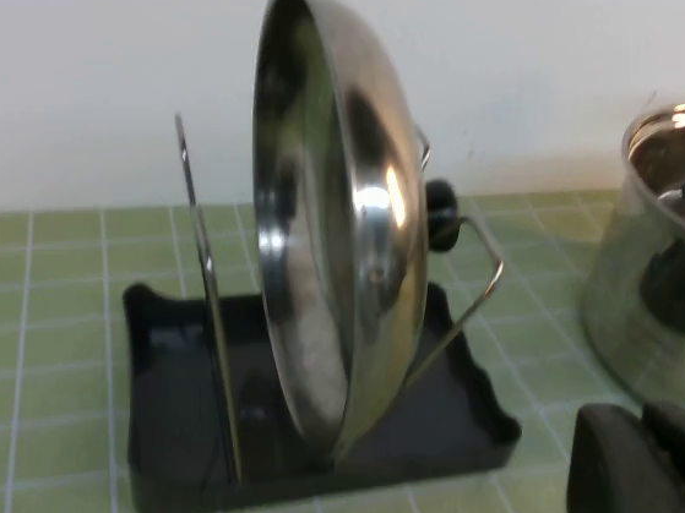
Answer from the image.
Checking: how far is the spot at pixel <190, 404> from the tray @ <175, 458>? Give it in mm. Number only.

39

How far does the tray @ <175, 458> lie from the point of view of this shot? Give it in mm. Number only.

403

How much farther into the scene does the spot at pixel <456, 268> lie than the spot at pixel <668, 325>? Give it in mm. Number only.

134

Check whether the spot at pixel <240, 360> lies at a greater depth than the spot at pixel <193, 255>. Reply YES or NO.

NO

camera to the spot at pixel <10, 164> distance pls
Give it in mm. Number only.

547

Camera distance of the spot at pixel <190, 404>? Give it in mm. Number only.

435

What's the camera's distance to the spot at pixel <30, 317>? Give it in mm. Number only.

480

